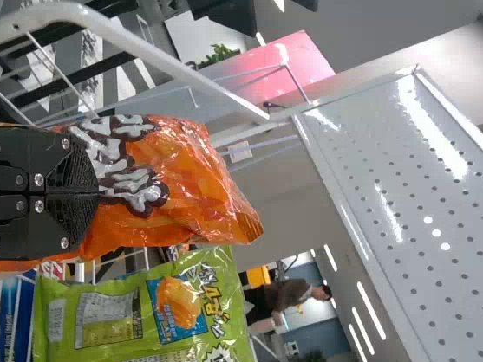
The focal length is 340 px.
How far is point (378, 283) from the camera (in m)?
0.34
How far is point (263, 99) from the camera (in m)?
1.99
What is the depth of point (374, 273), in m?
0.34
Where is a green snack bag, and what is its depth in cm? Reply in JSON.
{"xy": [158, 333], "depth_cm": 32.8}
